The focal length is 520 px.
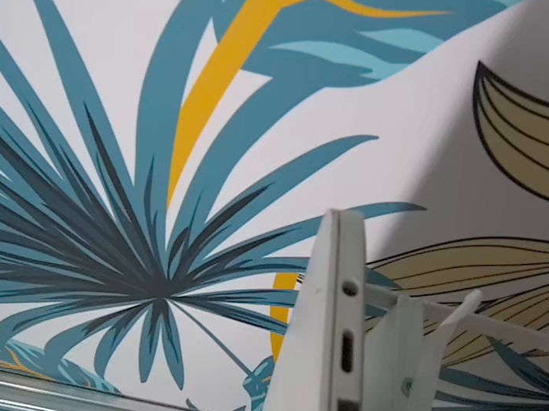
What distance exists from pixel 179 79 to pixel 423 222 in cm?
15.4

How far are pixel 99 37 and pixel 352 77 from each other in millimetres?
116

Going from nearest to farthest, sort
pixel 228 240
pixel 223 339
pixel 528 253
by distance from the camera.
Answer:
pixel 528 253 → pixel 228 240 → pixel 223 339

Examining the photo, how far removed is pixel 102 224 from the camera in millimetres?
374

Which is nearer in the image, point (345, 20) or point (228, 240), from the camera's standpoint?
point (345, 20)

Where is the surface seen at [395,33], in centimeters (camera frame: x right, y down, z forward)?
(5.1, -6.5, 22.2)

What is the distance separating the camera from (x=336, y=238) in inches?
4.38

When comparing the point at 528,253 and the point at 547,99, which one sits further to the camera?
the point at 528,253

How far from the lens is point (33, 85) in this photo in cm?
28.7

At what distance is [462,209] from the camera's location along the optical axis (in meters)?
0.29

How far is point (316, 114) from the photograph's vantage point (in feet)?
0.86

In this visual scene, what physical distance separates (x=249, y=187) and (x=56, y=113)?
0.354 ft

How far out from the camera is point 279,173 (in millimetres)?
301

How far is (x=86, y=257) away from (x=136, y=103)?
17.2cm

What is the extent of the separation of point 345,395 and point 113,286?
37.9 centimetres

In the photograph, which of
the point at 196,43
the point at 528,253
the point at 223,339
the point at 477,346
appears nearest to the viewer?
the point at 196,43

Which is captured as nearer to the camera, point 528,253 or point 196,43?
point 196,43

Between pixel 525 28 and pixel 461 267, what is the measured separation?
0.16m

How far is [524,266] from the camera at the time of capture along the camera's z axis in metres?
0.32

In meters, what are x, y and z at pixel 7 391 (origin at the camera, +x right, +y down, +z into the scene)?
(-0.318, 0.211, 0.643)

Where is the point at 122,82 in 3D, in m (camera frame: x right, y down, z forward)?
(-0.073, -0.055, 0.274)

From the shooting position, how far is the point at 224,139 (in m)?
0.29

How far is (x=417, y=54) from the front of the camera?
0.23 metres
